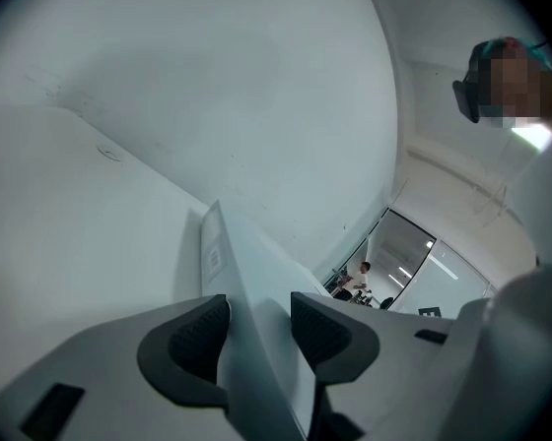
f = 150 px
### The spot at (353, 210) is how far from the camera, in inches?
Approximately 51.2 inches.

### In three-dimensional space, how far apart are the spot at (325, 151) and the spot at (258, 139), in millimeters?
Approximately 385 millimeters.

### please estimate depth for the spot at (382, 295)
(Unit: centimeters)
Approximately 497.2 centimeters.

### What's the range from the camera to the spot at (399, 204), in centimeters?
Approximately 188.6 centimeters.

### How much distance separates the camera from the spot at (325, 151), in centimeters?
Approximately 70.4 centimeters.

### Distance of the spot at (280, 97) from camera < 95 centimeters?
Yes.

